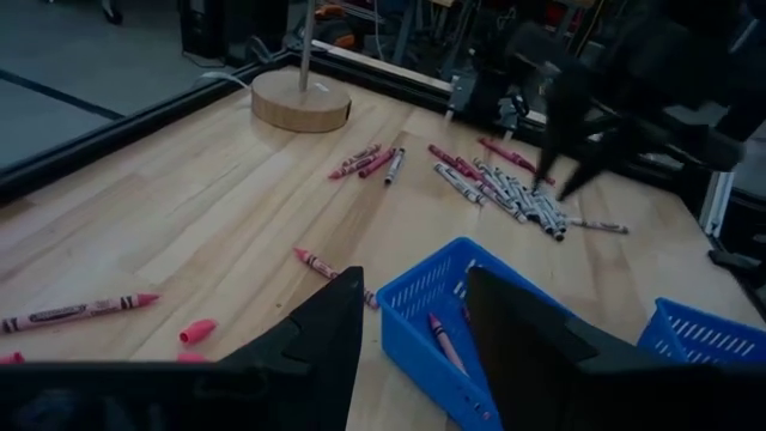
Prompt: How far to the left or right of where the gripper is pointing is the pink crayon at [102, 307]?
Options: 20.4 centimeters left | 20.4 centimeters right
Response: 20.4 centimeters left

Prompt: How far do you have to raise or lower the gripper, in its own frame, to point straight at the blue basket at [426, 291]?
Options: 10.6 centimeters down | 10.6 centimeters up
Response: 10.6 centimeters down

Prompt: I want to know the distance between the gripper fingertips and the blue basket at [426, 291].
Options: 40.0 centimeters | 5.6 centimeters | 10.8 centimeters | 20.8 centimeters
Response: 20.8 centimeters

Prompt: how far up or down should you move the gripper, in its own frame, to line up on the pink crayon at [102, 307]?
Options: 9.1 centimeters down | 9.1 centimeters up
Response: 9.1 centimeters down

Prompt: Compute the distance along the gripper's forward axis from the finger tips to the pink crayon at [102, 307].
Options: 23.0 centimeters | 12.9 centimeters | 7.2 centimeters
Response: 12.9 centimeters

